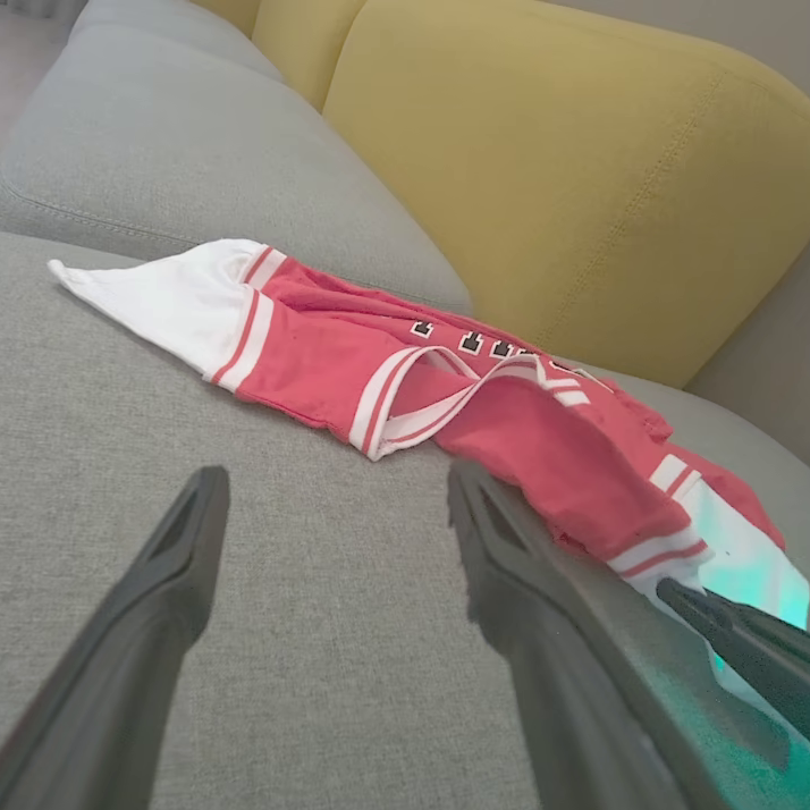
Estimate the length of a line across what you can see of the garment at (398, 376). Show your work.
Real size ≈ 39.3 cm
Opposite edges: (159, 260), (796, 569)
Size in the image = √((796 − 159)² + (569 − 260)²) = 708 px
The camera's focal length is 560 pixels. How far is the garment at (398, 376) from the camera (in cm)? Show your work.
Distance from the camera = focal length × real size / size in the image = 560 × 39.3 / 708 = 31.1 cm
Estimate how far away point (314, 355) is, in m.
0.31
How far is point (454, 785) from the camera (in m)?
0.17
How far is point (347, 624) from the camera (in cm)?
20.1
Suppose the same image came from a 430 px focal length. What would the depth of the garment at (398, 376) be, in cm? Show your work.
Distance from the camera = focal length × real size / size in the image = 430 × 39.3 / 708 = 23.9 cm
